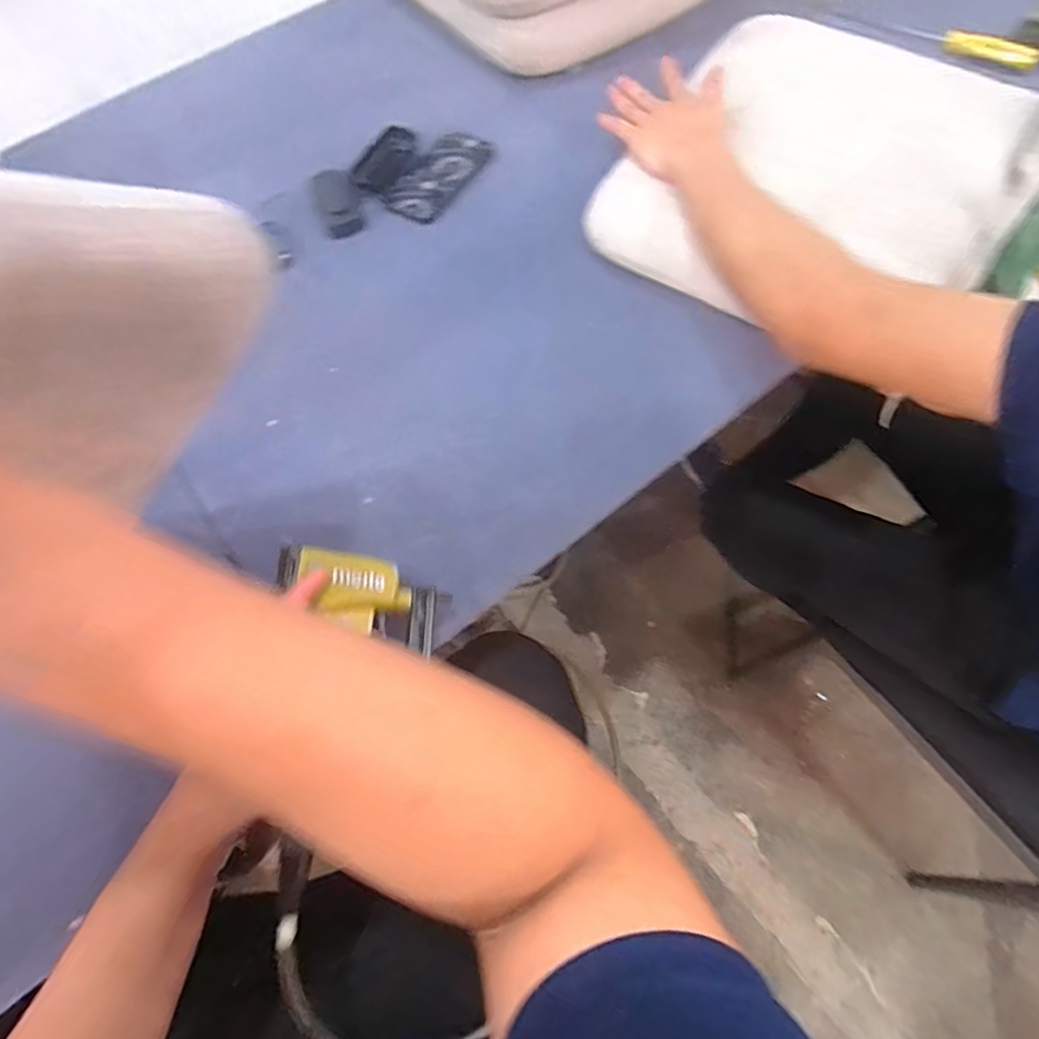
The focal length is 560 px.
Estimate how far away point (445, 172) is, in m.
0.724
